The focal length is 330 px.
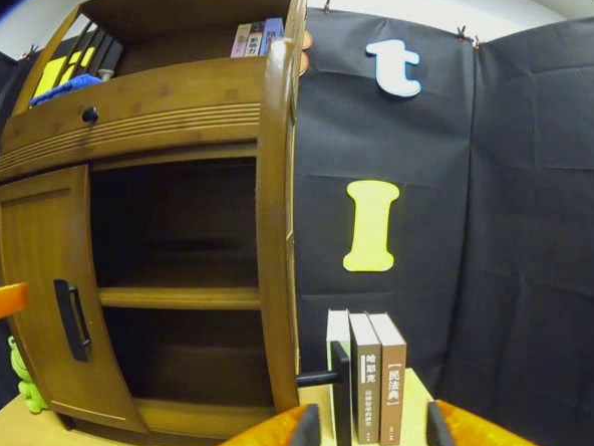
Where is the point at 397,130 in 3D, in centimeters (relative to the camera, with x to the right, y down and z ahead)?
(32.4, -36.5, 101.3)

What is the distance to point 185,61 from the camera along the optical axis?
0.789 meters

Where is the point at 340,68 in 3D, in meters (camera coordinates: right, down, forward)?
(0.118, -0.610, 0.997)

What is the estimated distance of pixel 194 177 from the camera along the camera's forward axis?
782 millimetres

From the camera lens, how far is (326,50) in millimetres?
998

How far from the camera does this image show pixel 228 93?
1.318 ft

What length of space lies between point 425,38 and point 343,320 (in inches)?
48.01

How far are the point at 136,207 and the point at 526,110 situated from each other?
3.906ft

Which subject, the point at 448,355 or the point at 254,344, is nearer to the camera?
the point at 254,344

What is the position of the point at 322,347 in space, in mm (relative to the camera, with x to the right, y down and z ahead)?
(77, 490, 1049)

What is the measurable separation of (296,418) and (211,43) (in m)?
1.003

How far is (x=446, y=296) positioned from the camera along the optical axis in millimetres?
1067

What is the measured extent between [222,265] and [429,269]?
733 millimetres

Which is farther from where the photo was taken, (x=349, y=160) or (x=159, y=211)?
(x=349, y=160)

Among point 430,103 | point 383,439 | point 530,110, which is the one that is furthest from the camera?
point 430,103

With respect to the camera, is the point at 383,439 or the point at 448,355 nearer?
the point at 383,439

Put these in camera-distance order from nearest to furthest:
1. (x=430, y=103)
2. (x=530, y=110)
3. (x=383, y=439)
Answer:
(x=383, y=439), (x=530, y=110), (x=430, y=103)

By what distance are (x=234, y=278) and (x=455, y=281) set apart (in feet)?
2.823

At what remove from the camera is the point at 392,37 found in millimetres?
1013

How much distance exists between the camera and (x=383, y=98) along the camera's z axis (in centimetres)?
100.6

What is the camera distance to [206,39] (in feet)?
2.583

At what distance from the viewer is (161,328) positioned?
0.784 meters

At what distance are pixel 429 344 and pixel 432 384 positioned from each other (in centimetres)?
23.4
